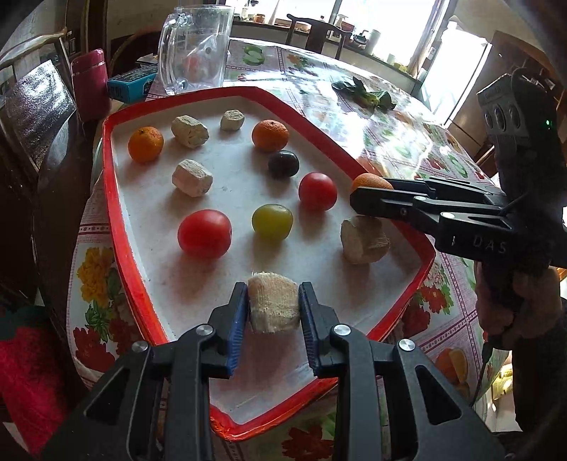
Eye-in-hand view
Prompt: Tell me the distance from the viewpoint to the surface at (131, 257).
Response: 4.5 in.

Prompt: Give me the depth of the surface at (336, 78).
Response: 16.7 in.

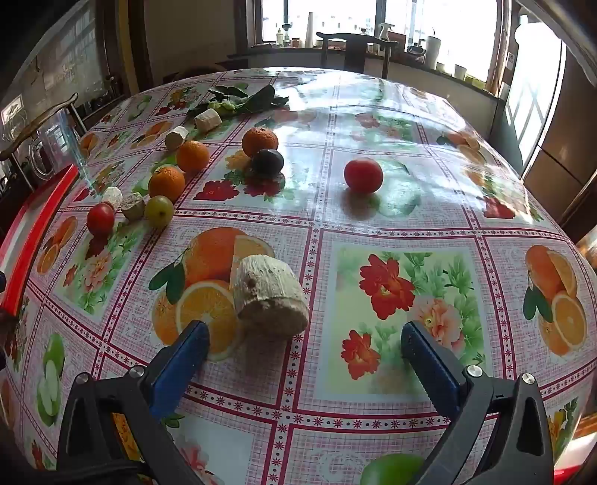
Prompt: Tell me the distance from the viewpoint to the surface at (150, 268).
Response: 5.4 in.

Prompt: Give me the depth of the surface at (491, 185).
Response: 6.9 in.

